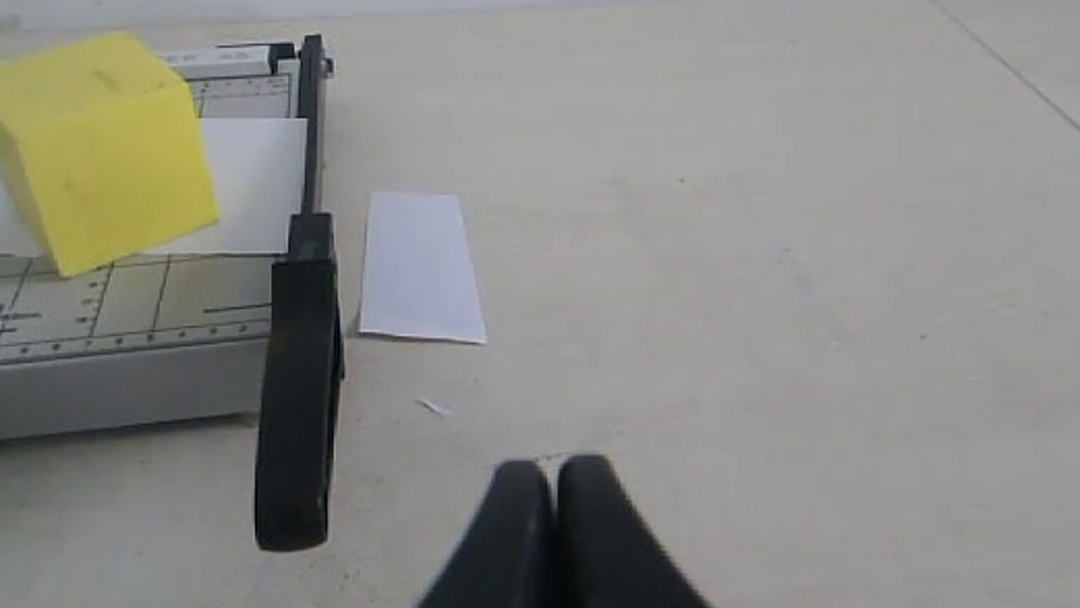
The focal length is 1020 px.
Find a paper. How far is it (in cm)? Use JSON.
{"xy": [421, 295], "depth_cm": 42.7}
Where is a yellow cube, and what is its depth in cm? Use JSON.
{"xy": [90, 123], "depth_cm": 35.0}
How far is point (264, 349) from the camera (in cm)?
35.0
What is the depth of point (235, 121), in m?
0.472
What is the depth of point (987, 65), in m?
0.623
